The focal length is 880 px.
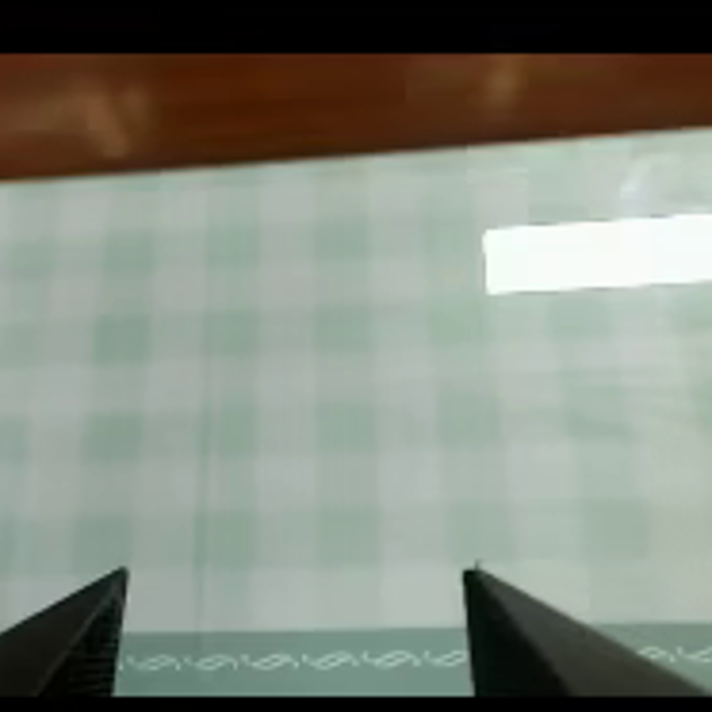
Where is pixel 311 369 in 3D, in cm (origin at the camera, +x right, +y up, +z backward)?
(-3.0, -0.9, -60.3)

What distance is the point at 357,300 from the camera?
2.059ft

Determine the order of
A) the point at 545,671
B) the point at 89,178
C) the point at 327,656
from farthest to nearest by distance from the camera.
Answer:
the point at 89,178, the point at 327,656, the point at 545,671

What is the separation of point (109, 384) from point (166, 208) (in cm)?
15.4

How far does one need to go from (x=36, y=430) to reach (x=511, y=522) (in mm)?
324

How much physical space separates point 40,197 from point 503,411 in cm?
39.8

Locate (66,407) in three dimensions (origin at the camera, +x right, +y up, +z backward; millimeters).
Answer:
(-201, -36, -597)

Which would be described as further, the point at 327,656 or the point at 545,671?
the point at 327,656

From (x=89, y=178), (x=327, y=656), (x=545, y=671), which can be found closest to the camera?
(x=545, y=671)

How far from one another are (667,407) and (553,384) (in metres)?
0.071

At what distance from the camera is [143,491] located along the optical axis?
0.564m

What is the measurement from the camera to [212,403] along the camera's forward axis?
1.948 ft

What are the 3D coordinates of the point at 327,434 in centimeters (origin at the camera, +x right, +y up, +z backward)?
(-1.9, -5.2, -57.8)

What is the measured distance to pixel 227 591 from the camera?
0.529 m

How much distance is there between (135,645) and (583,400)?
323 mm

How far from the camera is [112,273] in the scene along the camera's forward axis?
2.135ft

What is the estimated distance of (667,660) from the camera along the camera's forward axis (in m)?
0.498

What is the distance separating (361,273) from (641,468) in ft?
0.757

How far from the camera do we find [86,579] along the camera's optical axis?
53.6 cm

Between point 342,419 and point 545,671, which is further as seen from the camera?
point 342,419

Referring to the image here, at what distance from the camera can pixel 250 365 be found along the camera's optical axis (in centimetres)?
60.6

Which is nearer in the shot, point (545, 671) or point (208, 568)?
point (545, 671)

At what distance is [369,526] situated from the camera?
545mm
